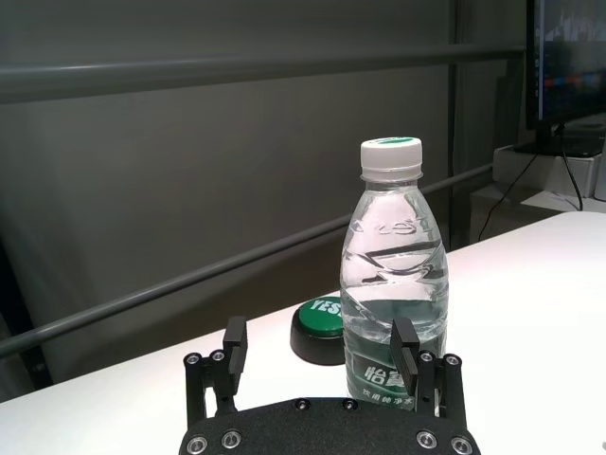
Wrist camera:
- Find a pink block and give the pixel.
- No pink block visible.
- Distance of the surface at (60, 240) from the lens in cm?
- About 71.9 cm.
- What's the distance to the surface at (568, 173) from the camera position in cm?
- About 95.0 cm.
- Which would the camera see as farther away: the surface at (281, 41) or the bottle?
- The surface at (281, 41).
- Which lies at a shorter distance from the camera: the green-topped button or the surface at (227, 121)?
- The green-topped button.
